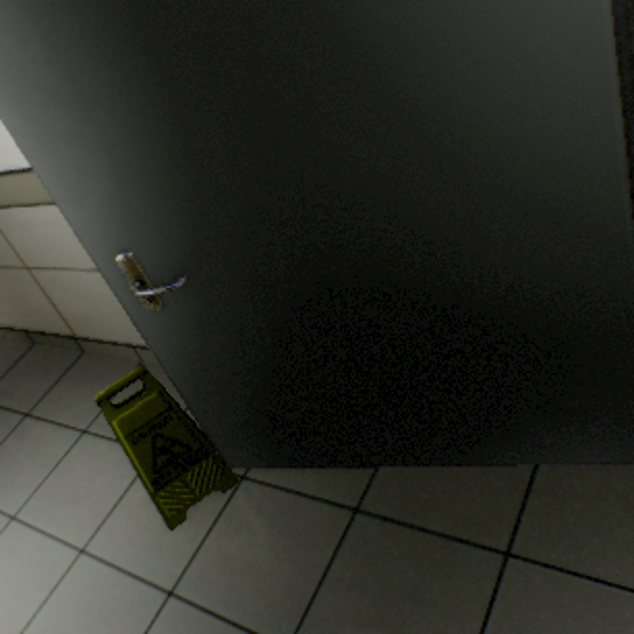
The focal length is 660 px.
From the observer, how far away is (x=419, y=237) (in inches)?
67.1

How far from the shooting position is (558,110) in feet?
4.70

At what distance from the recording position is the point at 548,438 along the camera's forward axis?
6.92 feet

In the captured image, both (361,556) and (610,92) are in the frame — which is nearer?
(610,92)

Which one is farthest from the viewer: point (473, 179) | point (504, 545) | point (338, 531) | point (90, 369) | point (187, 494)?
point (90, 369)

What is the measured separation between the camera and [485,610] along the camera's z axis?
1941 mm

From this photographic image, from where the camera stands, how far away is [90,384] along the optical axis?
341cm

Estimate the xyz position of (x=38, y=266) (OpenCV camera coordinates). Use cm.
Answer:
(-145, -26, 326)

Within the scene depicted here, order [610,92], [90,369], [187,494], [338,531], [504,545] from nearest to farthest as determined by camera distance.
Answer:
[610,92]
[504,545]
[338,531]
[187,494]
[90,369]

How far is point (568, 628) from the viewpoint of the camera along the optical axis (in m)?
1.85

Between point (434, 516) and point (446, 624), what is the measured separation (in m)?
0.35

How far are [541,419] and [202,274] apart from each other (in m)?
1.09

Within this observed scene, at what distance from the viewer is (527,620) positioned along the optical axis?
6.20ft

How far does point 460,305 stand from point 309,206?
0.49m

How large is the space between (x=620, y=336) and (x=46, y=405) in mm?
2763

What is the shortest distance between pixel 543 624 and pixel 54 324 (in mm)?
2863

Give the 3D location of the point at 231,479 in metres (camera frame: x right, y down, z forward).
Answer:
(-0.35, 0.62, 2.55)

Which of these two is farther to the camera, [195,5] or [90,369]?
[90,369]

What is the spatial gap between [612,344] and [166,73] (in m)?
1.31

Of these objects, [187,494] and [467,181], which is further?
[187,494]

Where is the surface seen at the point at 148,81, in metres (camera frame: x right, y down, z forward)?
(-0.41, -0.57, 1.54)

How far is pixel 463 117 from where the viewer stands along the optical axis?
147 cm

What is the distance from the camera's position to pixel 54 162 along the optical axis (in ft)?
5.74
